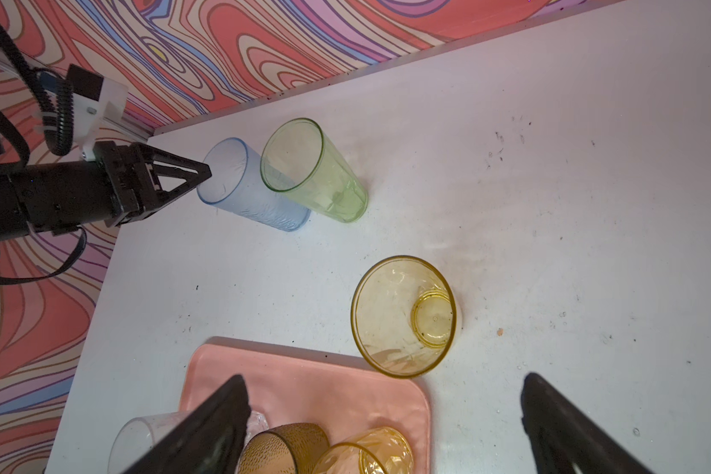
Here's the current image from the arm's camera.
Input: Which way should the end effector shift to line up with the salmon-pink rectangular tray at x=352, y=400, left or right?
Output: It's left for the salmon-pink rectangular tray at x=352, y=400.
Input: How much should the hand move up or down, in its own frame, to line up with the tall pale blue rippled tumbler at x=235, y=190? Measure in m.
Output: The up/down move of the end effector in its own frame that lines it up with the tall pale blue rippled tumbler at x=235, y=190 is 0.025 metres down.
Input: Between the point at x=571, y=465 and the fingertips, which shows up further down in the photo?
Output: The point at x=571, y=465 is further down in the photo.
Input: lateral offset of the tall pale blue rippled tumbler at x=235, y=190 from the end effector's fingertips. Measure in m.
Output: Roughly 0.159 metres left for the tall pale blue rippled tumbler at x=235, y=190.
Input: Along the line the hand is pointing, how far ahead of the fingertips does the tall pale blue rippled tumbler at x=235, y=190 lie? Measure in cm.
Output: 24.7 centimetres ahead.
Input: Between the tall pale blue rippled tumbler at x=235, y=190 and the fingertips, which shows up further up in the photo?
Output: In the photo, the tall pale blue rippled tumbler at x=235, y=190 appears further up.
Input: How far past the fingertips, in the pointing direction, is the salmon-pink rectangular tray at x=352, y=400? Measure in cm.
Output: 16.0 centimetres in the pointing direction.
